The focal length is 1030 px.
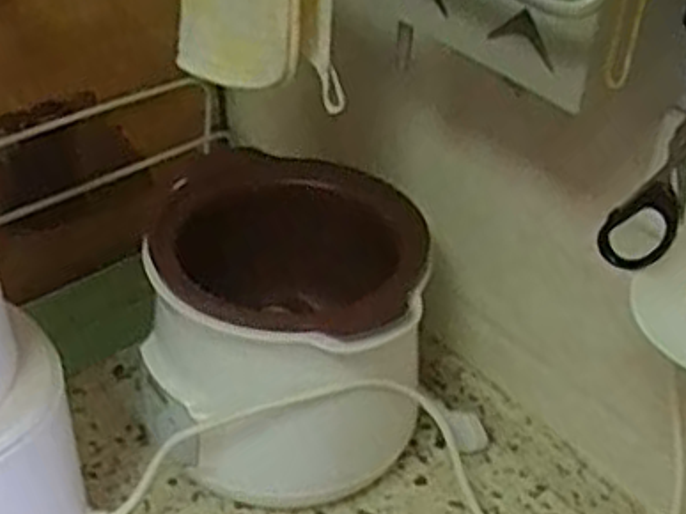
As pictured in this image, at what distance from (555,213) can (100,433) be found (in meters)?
0.40

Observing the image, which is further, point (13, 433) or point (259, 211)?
point (259, 211)

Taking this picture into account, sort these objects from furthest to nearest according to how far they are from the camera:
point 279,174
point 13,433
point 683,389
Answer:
point 279,174, point 683,389, point 13,433

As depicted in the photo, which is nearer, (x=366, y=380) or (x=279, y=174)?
(x=366, y=380)

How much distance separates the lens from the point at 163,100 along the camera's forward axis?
0.94 m

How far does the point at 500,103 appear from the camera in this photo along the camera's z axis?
0.75 meters

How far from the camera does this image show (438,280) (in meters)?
0.85

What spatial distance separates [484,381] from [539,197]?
0.17 m

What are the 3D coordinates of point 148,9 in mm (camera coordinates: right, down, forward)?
(-170, -216, 912)

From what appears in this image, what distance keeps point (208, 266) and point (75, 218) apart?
20.0 cm

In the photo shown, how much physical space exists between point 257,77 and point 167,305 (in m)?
0.18

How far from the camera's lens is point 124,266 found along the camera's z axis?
95.3 centimetres

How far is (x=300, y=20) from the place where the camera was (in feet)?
2.04

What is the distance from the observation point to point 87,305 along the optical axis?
3.034 feet

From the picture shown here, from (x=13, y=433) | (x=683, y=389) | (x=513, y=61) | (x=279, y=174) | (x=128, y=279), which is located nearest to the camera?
(x=513, y=61)

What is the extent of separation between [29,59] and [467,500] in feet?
1.67

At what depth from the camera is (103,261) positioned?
956 mm

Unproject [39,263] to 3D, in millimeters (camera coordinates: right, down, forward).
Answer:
(-274, 6, 939)

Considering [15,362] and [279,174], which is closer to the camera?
[15,362]

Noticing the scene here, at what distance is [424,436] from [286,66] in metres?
0.35

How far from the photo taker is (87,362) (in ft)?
2.98

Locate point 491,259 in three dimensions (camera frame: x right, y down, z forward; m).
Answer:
(0.117, 0.002, 0.811)

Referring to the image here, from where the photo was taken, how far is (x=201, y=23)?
2.187ft
